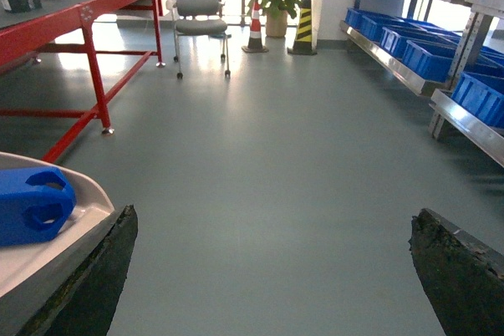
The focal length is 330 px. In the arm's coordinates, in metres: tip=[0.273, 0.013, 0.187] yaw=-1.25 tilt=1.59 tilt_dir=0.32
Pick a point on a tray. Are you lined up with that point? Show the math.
Tray: at (18, 261)
Where the gripper would land if lowered vertically: below the image
Error right in the image ≈ -0.176 m
Error up in the image ≈ 0.090 m
Image right, in the arm's axes = (cos(yaw), sin(yaw)) = (cos(-1.25), sin(-1.25)) = (0.315, -0.949)
Image up, in the arm's axes = (-sin(yaw), cos(yaw)) = (0.949, 0.315)
Move = error right × image right + error up × image up = -0.176 × (0.315, -0.949) + 0.090 × (0.949, 0.315) = (0.030, 0.195) m
New position = tip + move = (0.273, 0.013) + (0.030, 0.195) = (0.303, 0.208) m
Length of the move = √(0.030² + 0.195²) = 0.197 m
Lined up (within 0.02 m)? 0.197 ≥ 0.02, so no
